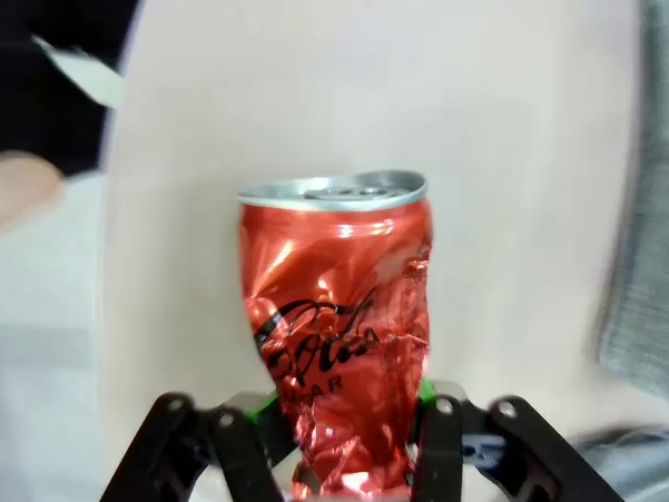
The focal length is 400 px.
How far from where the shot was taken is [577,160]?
0.187 metres

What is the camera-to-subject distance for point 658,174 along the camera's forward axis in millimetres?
171

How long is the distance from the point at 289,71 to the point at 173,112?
0.052 metres

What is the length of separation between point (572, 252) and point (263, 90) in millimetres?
181

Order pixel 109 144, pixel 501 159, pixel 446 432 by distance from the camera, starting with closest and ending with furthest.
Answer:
pixel 446 432
pixel 109 144
pixel 501 159

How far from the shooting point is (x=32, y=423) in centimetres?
97.9

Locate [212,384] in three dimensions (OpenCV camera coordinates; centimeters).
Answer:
(-6.0, 6.6, 18.6)

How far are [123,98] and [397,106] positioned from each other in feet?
0.395

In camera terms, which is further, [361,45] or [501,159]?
[501,159]

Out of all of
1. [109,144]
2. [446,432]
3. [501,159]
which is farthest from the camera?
[501,159]

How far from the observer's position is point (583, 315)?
0.695ft

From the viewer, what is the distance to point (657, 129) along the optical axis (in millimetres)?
170

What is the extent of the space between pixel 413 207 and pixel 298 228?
0.102 feet

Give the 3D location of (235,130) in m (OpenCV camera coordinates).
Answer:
(-0.041, -0.050, 0.161)

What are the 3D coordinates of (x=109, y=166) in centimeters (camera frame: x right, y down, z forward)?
(-9.8, -3.7, 15.5)

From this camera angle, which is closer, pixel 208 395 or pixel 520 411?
pixel 520 411

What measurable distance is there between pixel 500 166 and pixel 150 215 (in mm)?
163

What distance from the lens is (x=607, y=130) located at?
0.186m

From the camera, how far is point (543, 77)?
0.174 meters

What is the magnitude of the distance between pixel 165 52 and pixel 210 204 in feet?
0.230

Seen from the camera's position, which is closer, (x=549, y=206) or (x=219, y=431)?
(x=219, y=431)

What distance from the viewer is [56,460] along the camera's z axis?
1018mm

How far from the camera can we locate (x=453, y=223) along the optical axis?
0.185 meters
